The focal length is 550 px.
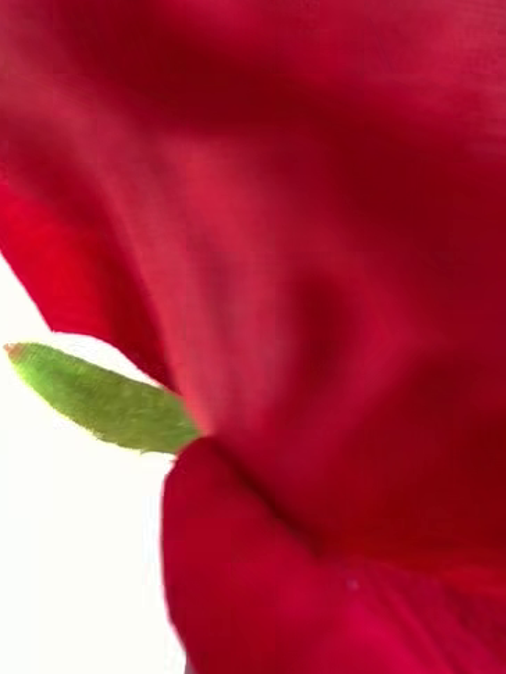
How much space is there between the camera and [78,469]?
10.16 inches

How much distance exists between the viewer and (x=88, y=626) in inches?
10.73

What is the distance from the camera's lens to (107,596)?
27.2 cm

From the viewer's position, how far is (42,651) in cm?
26.5

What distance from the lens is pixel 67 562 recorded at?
263 mm

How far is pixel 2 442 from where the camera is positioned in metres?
0.242

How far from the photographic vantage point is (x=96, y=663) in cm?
27.6
